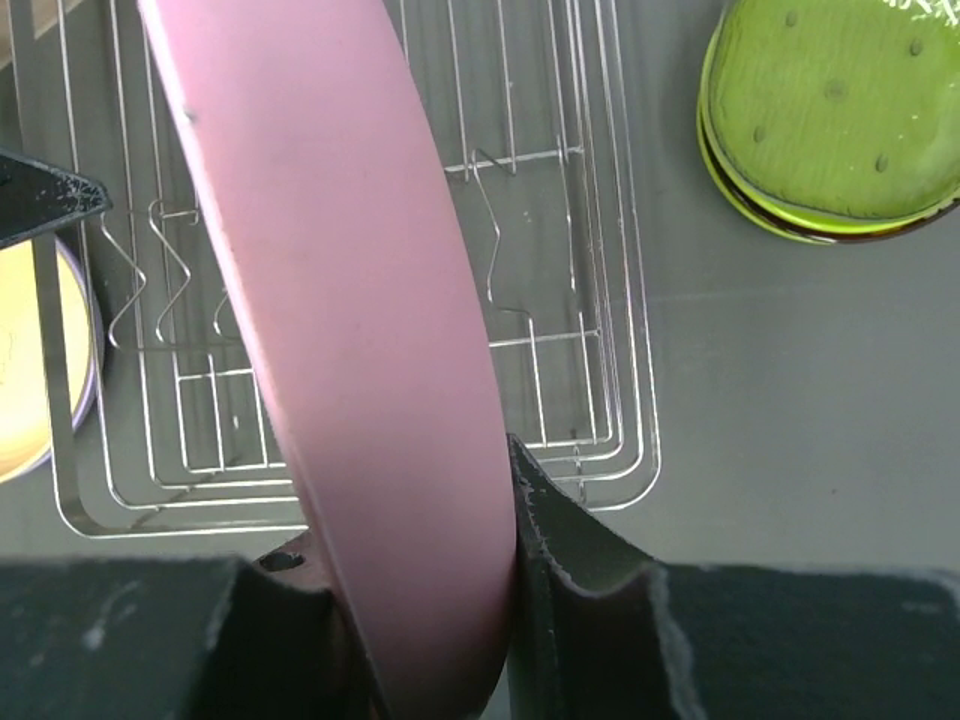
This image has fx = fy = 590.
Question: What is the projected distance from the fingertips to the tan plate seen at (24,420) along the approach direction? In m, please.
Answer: 0.16 m.

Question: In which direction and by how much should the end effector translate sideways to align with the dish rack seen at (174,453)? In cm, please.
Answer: Left by 21 cm.

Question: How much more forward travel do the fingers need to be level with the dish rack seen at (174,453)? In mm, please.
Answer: 141 mm.

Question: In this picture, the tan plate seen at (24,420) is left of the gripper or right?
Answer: Left.

